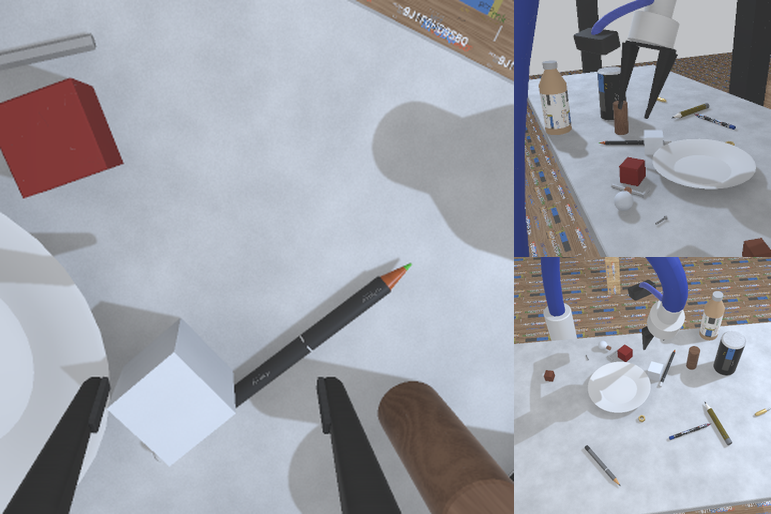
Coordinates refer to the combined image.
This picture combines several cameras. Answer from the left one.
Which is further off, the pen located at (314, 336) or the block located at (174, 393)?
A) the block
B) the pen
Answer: B) the pen
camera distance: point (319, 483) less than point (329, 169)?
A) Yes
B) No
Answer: B) No
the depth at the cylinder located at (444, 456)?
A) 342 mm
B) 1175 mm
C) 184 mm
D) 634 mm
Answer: C) 184 mm
